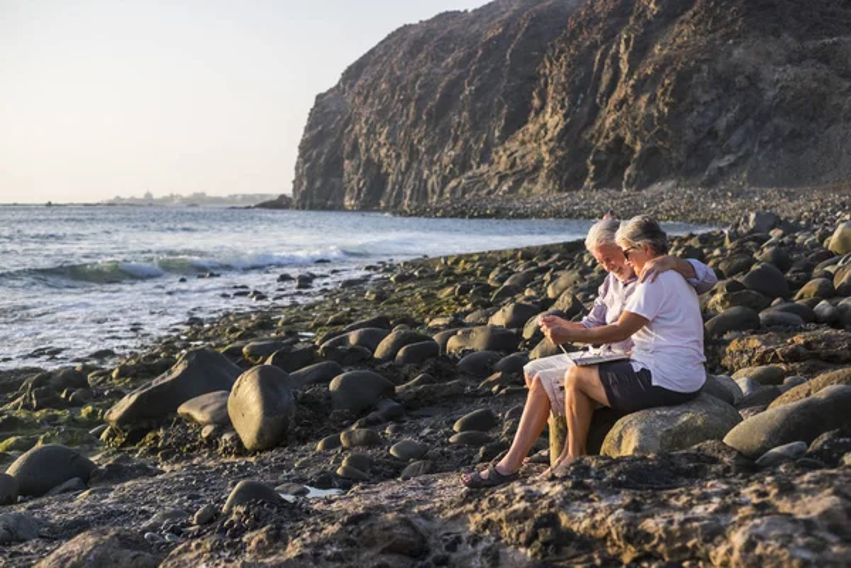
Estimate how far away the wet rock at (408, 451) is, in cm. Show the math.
Opposite edges: (388, 450), (427, 450)
Actual size: about 24.8 cm
Size in pixels = 427 - 388 = 39 px
Focal length: about 850 px
Depth = focal length * actual size / size in pixels = 850 * 24.8 / 39 = 540.5 cm
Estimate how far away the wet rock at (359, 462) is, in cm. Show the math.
Opposite edges: (344, 457), (372, 466)
Actual size: about 18.4 cm
Size in pixels = sqrt((372 - 344)^2 + (466 - 457)^2) = 29 px
Depth = focal length * actual size / size in pixels = 850 * 18.4 / 29 = 539.3 cm
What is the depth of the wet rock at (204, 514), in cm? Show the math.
Opposite edges: (191, 522), (217, 510)
Actual size: about 13.8 cm
Size in pixels = sqrt((217 - 191)^2 + (522 - 510)^2) = 29 px
Depth = focal length * actual size / size in pixels = 850 * 13.8 / 29 = 404.5 cm
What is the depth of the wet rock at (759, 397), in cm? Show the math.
Opposite edges: (737, 407), (781, 391)
Actual size: about 28.5 cm
Size in pixels = sqrt((781 - 737)^2 + (407 - 391)^2) = 47 px
Depth = focal length * actual size / size in pixels = 850 * 28.5 / 47 = 515.4 cm
